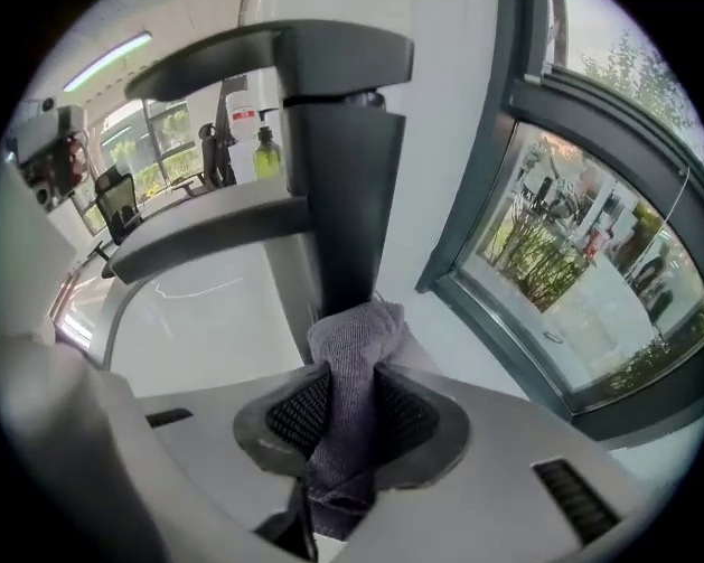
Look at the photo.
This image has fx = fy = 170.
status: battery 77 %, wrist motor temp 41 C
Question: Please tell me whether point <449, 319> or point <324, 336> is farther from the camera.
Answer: point <449, 319>

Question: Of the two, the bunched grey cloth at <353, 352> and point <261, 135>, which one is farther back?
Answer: point <261, 135>

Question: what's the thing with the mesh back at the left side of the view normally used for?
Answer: sitting on

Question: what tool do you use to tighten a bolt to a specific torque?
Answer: a torque wrench

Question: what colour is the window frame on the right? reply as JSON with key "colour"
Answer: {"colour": "dark grey"}

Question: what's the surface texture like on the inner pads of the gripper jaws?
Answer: The inner pads have a dark, bumpy grid-like texture.

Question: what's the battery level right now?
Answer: The battery is at 77 %.

